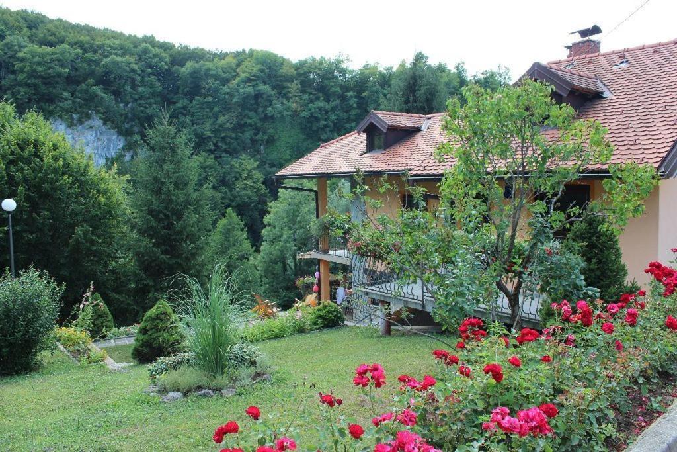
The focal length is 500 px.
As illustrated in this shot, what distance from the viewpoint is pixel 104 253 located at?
62.3ft

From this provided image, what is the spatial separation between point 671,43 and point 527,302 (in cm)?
787

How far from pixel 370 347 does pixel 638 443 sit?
266 inches

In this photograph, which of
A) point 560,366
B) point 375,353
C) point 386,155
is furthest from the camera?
point 386,155

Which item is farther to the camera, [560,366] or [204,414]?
[204,414]

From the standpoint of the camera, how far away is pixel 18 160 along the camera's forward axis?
57.5 ft

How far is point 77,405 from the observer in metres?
6.46

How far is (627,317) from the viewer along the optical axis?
4.06 m

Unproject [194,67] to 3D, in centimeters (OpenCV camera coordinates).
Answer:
(-1417, -1550, 4953)

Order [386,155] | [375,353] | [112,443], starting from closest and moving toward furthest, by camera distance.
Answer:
[112,443], [375,353], [386,155]

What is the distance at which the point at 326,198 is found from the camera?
18.9m

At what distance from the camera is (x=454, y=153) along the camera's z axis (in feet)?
18.7

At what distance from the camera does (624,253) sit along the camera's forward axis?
29.7ft

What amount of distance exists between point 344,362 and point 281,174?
10342mm

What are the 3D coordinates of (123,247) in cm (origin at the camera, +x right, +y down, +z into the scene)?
(-837, 82, 1962)

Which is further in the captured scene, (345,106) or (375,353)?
(345,106)

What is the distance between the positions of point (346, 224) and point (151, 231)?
15052mm

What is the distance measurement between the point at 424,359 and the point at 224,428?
6038mm

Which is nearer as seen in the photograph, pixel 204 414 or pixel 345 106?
pixel 204 414

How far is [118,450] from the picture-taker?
4699 mm

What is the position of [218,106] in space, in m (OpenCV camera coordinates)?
(-11.66, -11.57, 49.06)

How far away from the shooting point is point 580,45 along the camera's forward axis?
49.0 feet

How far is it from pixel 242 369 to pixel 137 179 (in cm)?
1465
